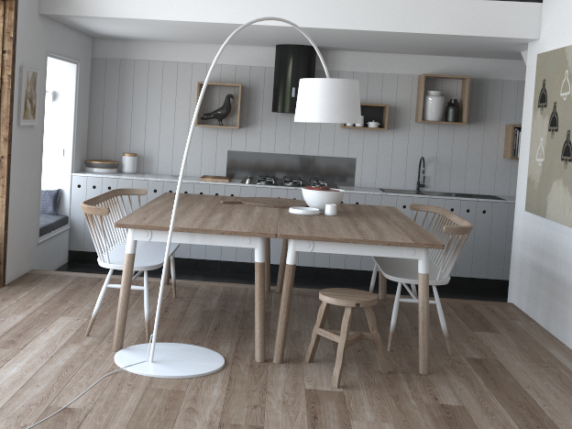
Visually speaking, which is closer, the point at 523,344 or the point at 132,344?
the point at 132,344

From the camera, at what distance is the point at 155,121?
8434 mm

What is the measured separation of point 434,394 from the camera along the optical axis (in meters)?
4.38

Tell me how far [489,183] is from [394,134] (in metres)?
1.10

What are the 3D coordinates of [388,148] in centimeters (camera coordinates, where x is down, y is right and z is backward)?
(-68, 106, -848)

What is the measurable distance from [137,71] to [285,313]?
14.8ft

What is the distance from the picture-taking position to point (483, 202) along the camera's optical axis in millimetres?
7971

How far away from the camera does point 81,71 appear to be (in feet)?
26.1

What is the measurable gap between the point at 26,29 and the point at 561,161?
4.10 m

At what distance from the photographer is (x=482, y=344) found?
549 centimetres

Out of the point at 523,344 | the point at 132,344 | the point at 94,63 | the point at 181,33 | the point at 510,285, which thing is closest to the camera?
the point at 132,344

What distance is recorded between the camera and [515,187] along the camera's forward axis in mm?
8527

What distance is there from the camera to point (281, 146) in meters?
8.47

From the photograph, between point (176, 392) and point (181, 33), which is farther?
point (181, 33)

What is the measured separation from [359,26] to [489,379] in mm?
3044

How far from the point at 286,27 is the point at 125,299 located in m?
2.88

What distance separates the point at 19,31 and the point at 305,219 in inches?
106

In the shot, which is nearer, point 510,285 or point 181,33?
point 510,285

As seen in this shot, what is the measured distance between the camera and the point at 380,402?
165 inches

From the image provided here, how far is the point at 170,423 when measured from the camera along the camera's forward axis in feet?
12.1

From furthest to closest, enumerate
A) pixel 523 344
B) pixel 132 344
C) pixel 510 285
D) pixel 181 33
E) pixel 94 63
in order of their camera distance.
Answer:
pixel 94 63
pixel 181 33
pixel 510 285
pixel 523 344
pixel 132 344

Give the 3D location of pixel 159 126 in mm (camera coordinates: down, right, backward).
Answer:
(-923, -1341, -8438)

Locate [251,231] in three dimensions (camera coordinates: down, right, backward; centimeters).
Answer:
(9, -20, -462)
